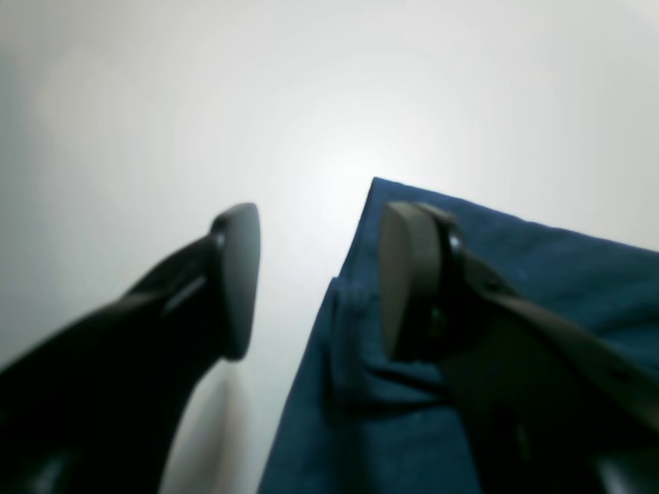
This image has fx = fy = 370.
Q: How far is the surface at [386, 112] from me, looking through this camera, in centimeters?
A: Approx. 23.0 centimeters
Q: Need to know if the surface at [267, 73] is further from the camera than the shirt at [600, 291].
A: Yep
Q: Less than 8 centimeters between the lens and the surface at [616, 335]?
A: Nope
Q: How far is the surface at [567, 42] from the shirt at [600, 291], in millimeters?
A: Approx. 177 millimeters
